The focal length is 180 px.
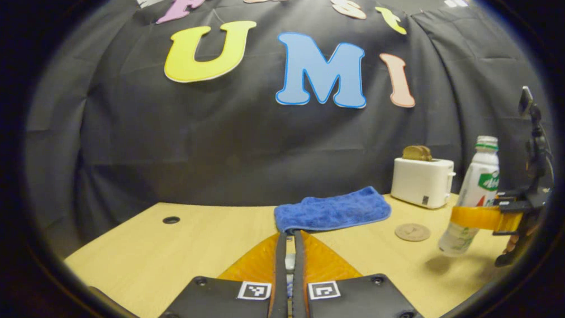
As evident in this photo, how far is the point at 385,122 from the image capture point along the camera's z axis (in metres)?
0.63

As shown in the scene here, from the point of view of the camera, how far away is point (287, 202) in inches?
24.54

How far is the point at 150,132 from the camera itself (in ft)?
1.62

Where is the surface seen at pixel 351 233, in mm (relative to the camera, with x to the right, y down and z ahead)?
(166, 210, 385)

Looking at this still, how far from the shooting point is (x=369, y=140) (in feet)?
2.07

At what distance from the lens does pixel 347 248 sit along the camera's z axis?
0.32 meters

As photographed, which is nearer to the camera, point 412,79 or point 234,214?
point 234,214

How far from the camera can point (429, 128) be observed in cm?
66.7

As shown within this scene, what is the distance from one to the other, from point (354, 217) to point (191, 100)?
63.3 centimetres

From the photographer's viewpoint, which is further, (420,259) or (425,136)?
(425,136)

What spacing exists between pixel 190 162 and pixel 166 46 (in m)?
0.54

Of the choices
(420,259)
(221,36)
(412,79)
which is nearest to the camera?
(420,259)

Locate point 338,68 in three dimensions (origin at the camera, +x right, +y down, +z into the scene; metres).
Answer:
(0.202, -0.379, 0.566)

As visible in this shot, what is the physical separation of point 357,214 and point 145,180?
0.73 meters

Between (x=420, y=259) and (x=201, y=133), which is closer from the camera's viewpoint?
(x=420, y=259)

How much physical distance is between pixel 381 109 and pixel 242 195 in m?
0.65

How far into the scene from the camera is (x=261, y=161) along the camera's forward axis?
1.921 feet

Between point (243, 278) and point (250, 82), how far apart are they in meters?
0.58

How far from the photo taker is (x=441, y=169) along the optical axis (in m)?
0.38

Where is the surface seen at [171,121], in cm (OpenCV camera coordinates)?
(-37.1, -13.8, 50.6)

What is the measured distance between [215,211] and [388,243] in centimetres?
52.0

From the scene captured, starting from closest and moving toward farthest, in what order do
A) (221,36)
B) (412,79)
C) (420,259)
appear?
1. (420,259)
2. (221,36)
3. (412,79)

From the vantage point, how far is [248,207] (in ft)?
1.97
